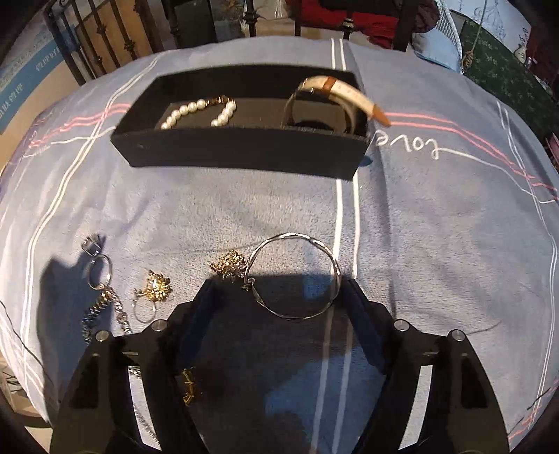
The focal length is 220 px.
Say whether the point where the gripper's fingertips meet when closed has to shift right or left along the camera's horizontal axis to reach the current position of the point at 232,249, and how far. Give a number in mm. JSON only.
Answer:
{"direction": "left", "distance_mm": 29}

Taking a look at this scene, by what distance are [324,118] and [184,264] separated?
0.533 ft

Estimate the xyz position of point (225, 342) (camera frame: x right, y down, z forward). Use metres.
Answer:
(-0.029, 0.064, 0.103)

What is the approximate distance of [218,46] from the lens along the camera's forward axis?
0.238 meters

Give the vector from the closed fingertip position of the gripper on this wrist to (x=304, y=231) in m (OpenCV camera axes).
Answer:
(0.015, -0.033, 0.001)

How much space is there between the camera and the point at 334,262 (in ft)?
0.398

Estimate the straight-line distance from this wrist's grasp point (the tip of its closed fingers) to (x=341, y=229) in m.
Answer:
0.051

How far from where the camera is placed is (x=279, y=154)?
0.134 m

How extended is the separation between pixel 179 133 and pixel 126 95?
21.7 centimetres

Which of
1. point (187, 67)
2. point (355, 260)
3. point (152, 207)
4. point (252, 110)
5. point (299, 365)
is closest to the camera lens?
point (299, 365)

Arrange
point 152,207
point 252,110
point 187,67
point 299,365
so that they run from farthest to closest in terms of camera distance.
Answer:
point 187,67, point 252,110, point 152,207, point 299,365

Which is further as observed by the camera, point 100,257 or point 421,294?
point 100,257

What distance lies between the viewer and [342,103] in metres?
0.111

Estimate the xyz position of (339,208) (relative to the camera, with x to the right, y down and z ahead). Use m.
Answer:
(0.039, -0.011, 0.136)

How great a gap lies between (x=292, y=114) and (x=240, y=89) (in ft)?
0.200

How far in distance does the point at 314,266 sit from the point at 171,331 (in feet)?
0.272

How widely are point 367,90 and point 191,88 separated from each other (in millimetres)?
184

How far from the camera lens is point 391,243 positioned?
12.2 cm

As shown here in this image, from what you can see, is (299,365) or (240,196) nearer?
(299,365)

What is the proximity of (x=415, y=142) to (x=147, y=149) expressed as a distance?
22.1 cm

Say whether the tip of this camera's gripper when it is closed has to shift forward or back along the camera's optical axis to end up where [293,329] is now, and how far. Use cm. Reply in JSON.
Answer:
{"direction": "back", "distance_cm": 2.3}

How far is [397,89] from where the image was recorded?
0.591 ft

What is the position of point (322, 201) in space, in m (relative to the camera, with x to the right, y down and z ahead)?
(0.029, -0.016, 0.139)

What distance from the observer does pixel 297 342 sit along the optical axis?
4.06 inches

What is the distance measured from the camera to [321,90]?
0.108 meters

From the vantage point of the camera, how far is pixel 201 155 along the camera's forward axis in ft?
0.465

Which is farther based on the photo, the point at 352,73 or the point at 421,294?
the point at 352,73
